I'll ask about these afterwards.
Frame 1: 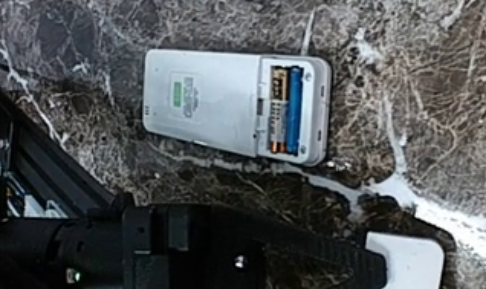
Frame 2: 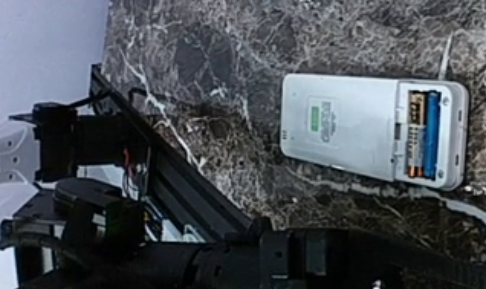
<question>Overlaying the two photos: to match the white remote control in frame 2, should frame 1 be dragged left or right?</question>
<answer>right</answer>
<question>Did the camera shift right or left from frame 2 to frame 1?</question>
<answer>right</answer>
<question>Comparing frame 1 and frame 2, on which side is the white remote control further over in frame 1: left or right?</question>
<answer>left</answer>
